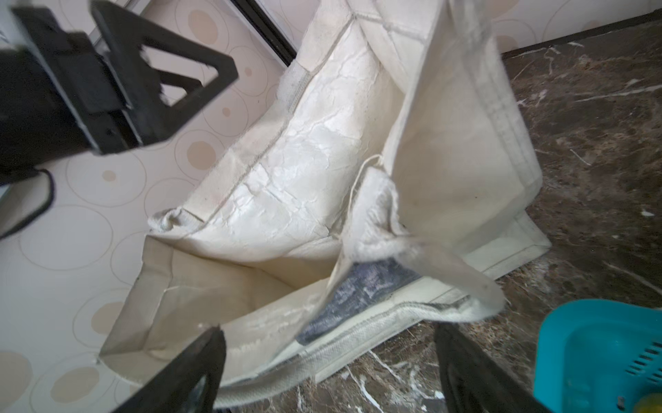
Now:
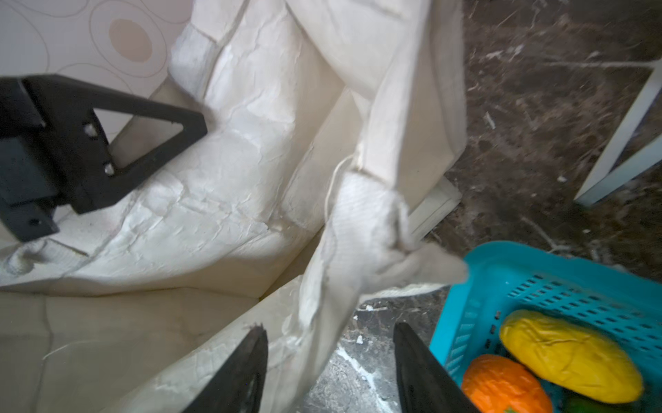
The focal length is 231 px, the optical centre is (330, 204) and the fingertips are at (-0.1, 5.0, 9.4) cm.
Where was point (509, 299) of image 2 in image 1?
[631, 378]
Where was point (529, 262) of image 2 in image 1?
[635, 324]
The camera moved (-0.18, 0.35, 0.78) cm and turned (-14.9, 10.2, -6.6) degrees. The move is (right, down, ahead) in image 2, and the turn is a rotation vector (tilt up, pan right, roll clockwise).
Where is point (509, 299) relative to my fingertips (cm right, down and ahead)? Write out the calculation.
Match in image 1: (631, 378)
Lens distortion: small, but non-square pixels can throw off triangulation
Depth by eye ≈ 24.5 cm
Right of the camera ≈ 18.9 cm
Down from the camera ≈ 9.5 cm
From the fingertips = (right, down, depth) - fingertips = (18.9, 9.5, 24.5) - (-0.1, 5.0, 9.4) = (19.0, 4.5, 15.1) cm
Is that point where the fingertips would close? no
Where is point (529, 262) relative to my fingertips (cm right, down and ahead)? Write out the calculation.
Match in image 1: (635, 324)
Lens distortion: small, but non-square pixels can throw off triangulation
Depth by eye ≈ 17.6 cm
Right of the camera ≈ 15.2 cm
Down from the camera ≈ 4.2 cm
From the fingertips = (right, down, depth) - fingertips = (15.2, 4.2, 17.6) - (-0.1, 5.0, 9.4) = (15.3, -0.8, 8.2) cm
Is that point where the fingertips would close? no
